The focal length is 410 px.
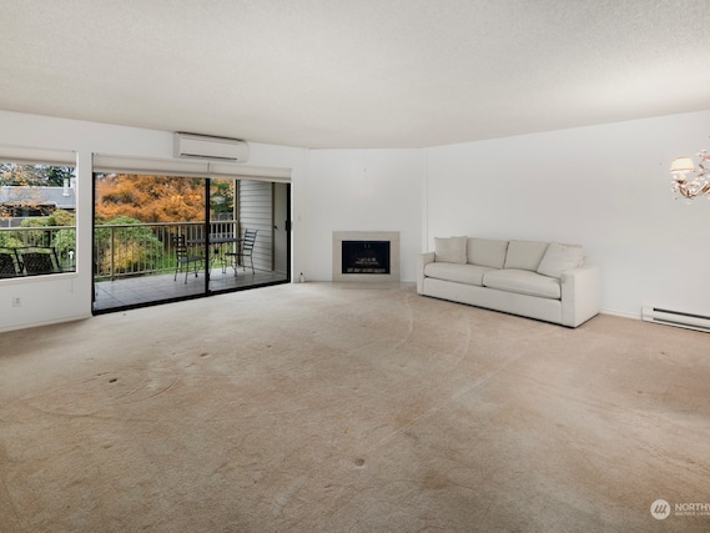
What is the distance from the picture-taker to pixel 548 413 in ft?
9.22

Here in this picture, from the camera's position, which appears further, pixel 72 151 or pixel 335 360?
pixel 72 151

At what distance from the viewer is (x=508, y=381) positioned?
334 centimetres

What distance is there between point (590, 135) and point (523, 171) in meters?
1.02

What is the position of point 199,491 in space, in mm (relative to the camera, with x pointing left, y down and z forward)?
(761, 1094, 1997)

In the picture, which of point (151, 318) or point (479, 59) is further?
point (151, 318)

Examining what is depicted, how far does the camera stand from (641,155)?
514cm

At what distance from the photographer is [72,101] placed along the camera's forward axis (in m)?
4.16

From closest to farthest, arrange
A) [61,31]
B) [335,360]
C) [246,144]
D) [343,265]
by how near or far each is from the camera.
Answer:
1. [61,31]
2. [335,360]
3. [246,144]
4. [343,265]

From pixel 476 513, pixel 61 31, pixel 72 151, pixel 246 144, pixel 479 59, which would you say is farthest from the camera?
pixel 246 144

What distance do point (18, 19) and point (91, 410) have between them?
8.15 ft

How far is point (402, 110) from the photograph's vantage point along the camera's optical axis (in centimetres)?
465

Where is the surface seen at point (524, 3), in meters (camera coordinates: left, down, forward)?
(-0.92, -1.43, 2.25)

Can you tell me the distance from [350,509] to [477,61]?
3.07m

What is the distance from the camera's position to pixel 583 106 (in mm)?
4465

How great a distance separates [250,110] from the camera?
15.1 feet

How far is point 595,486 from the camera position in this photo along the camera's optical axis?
2066 mm

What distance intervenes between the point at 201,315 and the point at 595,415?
4442mm

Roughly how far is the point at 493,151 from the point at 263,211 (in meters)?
4.70

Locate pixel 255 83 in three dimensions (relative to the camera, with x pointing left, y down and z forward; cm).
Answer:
(88, -162, 363)

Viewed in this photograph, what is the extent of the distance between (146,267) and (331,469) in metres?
6.97

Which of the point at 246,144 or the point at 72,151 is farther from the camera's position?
the point at 246,144

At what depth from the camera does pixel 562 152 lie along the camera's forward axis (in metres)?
5.87
